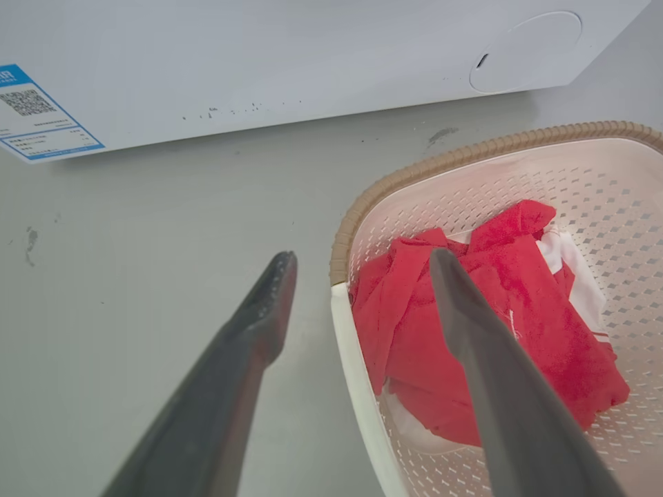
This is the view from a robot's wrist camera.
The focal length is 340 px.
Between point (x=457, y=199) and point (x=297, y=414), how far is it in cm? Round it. Approx. 24 centimeters.
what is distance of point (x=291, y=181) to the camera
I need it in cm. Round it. Approx. 37 centimeters.
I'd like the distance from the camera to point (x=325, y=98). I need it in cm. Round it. Approx. 33 centimeters.
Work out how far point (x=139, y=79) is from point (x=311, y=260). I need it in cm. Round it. Approx. 21 centimeters.
